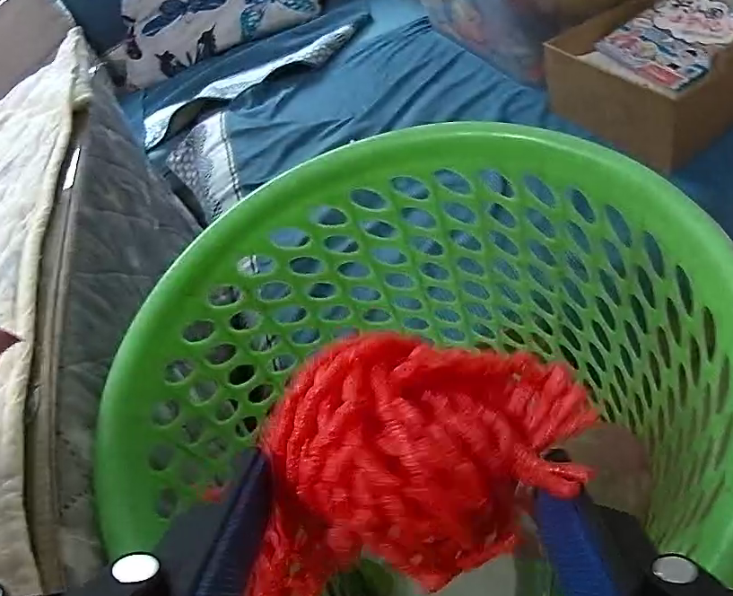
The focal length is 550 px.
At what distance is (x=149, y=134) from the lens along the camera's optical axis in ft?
3.566

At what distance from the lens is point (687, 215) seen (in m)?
0.191

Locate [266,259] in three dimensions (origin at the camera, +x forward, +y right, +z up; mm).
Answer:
(298, -55, 21)

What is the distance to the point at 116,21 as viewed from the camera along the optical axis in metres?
1.337

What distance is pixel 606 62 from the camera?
63.9 centimetres

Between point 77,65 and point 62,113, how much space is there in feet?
0.312

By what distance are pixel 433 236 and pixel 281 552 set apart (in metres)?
0.223

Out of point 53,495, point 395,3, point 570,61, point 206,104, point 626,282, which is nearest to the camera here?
point 53,495

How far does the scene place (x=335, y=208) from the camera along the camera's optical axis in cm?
29.4

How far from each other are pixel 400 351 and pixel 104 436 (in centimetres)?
15.3

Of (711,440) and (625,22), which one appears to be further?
(625,22)

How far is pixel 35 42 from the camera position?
122.8 centimetres

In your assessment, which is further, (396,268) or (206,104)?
(206,104)

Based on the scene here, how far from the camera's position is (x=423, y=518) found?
10.1cm

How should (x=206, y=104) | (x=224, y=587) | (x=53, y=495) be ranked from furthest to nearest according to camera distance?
(x=206, y=104), (x=53, y=495), (x=224, y=587)

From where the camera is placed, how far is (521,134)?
0.249 meters

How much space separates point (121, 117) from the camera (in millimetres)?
513

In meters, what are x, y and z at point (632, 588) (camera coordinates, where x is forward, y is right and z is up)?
(0.066, 0.039, -0.043)

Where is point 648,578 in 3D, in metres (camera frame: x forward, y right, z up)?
(0.067, 0.042, -0.042)

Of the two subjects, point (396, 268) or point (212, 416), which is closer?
point (212, 416)

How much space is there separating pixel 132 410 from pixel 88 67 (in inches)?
15.91

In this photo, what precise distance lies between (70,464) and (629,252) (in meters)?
0.256

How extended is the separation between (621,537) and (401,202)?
0.769ft
